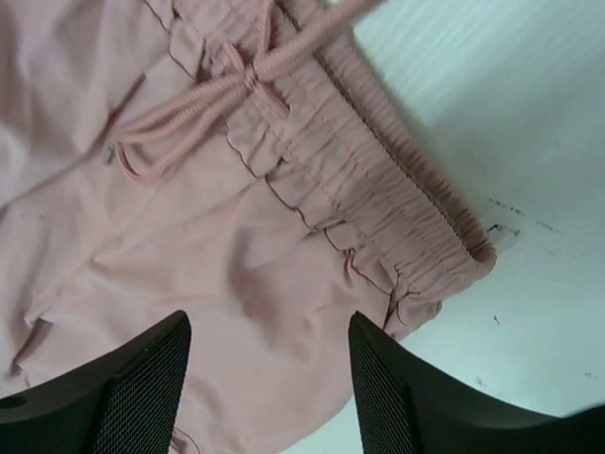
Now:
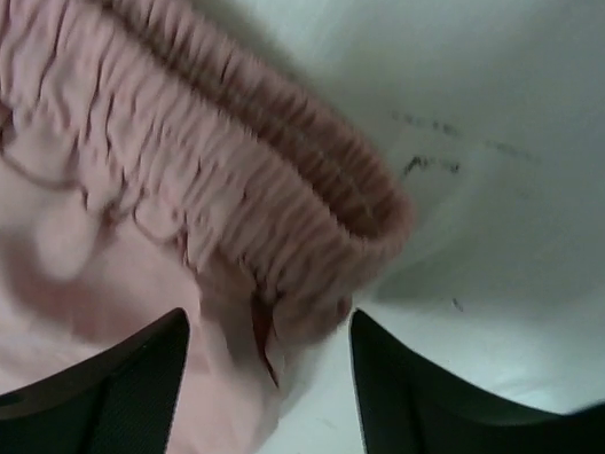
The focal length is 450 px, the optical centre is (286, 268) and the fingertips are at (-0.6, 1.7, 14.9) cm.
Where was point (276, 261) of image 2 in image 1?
[417, 271]
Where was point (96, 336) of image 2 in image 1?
[252, 314]
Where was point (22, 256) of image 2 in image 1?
[241, 249]
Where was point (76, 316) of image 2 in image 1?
[248, 297]
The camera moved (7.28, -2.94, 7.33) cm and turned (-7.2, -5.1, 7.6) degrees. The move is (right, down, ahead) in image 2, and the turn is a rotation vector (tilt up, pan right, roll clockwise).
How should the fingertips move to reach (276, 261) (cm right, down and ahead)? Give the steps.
In image 1: (417, 271)
Lens distortion: small
Without the rotation = (417, 271) rotated by (7.2, 5.1, -7.6) degrees = (459, 193)
Disparity in x = 459 − 276 = 183 px
Pixels from centre = 459 − 286 = 173 px
Depth = (focal length × move right − pixels from centre × move ahead) ÷ disparity = (450 × 7.28 − 173 × 7.33) ÷ 183 = (3276 − 1268.09) ÷ 183 = 2007.91 ÷ 183 = 11.0 cm
Right of the camera = (x − centre x) × depth ÷ focal length = (276 − 286) × 11.0 ÷ 450 = -0.2 cm
Down from the camera = (y − centre y) × depth ÷ focal length = (261 − 268) × 11.0 ÷ 450 = -0.2 cm
Offset = (right, down, depth) − fingertips = (-0.2, -0.2, 11.0) − (-0.6, 1.7, 14.9) = (0.4, -1.9, -3.9) cm
Would closing now pinch that exact spot? no
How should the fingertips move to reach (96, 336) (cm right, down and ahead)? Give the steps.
In image 1: (252, 314)
Lens distortion: small
Without the rotation = (252, 314) rotated by (7.2, 5.1, -7.6) degrees = (295, 259)
Disparity in x = 295 − 96 = 199 px
Pixels from centre = 295 − 286 = 9 px
Depth = (focal length × move right − pixels from centre × move ahead) ÷ disparity = (450 × 7.28 − 9 × 7.33) ÷ 199 = (3276 − 65.97) ÷ 199 = 3210.03 ÷ 199 = 16.1 cm
Right of the camera = (x − centre x) × depth ÷ focal length = (96 − 286) × 16.1 ÷ 450 = -6.8 cm
Down from the camera = (y − centre y) × depth ÷ focal length = (336 − 268) × 16.1 ÷ 450 = 2.4 cm
Offset = (right, down, depth) − fingertips = (-6.8, 2.4, 16.1) − (-0.6, 1.7, 14.9) = (-6.2, 0.7, 1.2) cm
Would closing now pinch that exact spot? no
